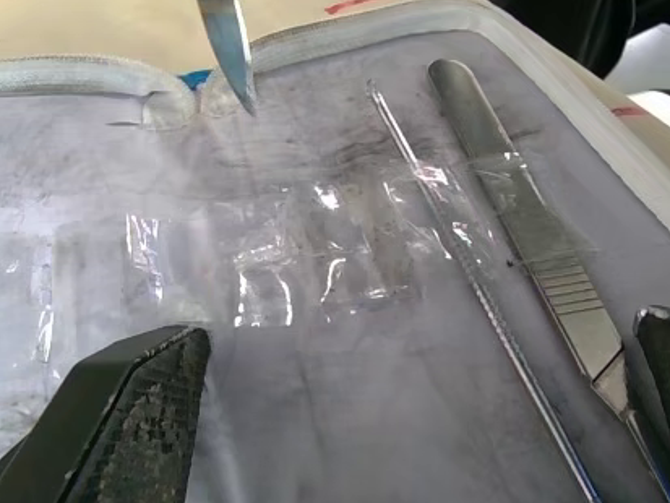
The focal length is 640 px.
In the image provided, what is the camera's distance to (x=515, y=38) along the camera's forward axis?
16.2 centimetres

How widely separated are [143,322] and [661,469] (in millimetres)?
83

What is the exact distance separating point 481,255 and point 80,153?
9.3 centimetres

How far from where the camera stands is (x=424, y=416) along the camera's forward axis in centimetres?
9.4

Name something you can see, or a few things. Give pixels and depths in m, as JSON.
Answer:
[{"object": "flat silvery handle", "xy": [526, 240], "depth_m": 0.115}, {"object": "thin probe", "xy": [497, 322], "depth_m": 0.104}]

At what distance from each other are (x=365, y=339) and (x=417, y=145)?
0.170 feet

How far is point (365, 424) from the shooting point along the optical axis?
0.308ft

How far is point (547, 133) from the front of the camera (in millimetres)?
135

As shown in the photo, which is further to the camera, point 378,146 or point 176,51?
point 176,51

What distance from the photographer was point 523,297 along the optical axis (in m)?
0.11

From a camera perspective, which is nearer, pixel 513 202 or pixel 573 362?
pixel 573 362

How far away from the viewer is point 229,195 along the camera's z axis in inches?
5.22

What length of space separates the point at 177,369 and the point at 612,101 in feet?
0.39

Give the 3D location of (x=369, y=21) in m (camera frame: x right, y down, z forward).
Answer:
(0.010, -0.063, 0.177)

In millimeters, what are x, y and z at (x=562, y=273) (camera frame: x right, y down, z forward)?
(39, 4, 109)

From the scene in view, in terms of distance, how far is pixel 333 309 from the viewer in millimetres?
109

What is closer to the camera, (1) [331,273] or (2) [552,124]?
(1) [331,273]

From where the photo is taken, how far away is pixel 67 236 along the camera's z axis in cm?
12.8
